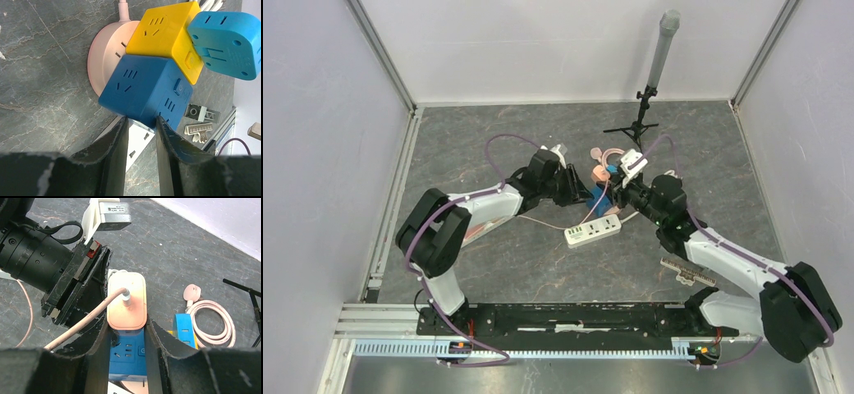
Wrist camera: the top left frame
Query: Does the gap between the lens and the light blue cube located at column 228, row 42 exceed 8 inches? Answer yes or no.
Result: no
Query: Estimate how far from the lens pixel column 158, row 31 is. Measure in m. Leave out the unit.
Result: 0.163
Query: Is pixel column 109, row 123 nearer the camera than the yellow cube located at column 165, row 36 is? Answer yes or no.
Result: no
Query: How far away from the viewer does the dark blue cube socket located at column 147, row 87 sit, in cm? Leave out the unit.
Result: 14.5
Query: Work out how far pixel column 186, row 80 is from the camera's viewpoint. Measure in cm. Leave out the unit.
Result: 16.7
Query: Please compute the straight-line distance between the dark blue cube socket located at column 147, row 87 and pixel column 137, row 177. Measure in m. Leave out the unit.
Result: 0.206
